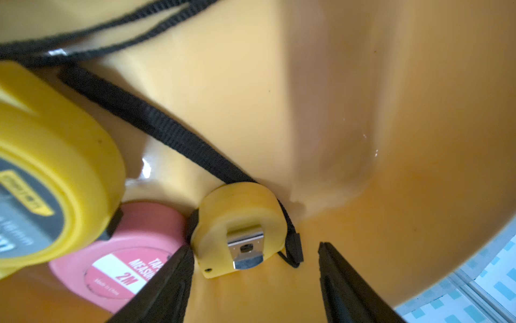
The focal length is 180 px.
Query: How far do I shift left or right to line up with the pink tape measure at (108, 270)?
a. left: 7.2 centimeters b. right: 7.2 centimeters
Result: a.
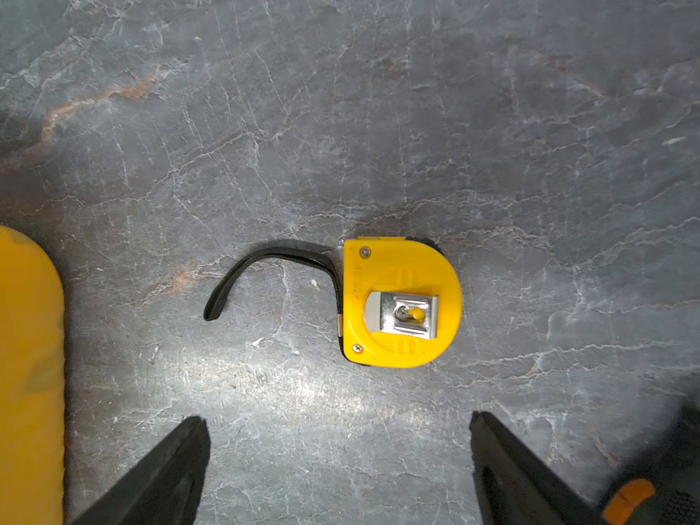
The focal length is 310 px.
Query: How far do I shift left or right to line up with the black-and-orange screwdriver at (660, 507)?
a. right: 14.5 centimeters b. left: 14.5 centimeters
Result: a.
